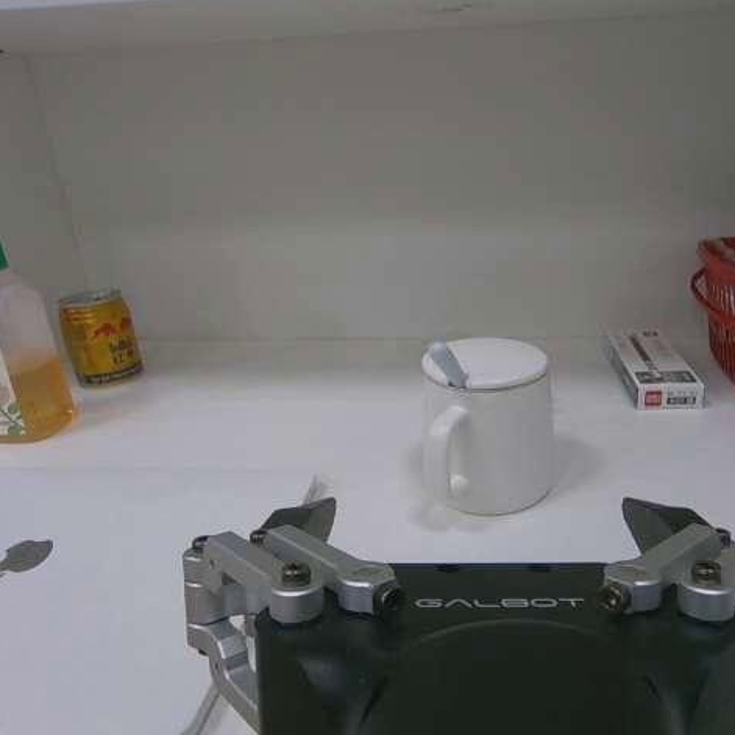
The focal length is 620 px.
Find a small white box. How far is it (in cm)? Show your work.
Location: (656, 370)
Edge pixels: (618, 371), (691, 368)
Size in the image = sqrt((691 - 618)^2 + (371 - 368)^2) = 73 px
True size: about 6.5 cm
Distance = focal length * true size / size in the image = 620 * 6.5 / 73 = 55.2 cm
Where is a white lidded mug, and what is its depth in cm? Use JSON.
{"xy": [484, 425], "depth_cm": 38.5}
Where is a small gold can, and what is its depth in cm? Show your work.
Location: (102, 334)
Edge pixels: (89, 294), (111, 383)
Size in the image = sqrt((111 - 89)^2 + (383 - 294)^2) = 92 px
True size: about 9.3 cm
Distance = focal length * true size / size in the image = 620 * 9.3 / 92 = 62.7 cm
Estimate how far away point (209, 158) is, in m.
0.68
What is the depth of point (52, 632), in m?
0.32
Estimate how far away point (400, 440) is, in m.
0.51
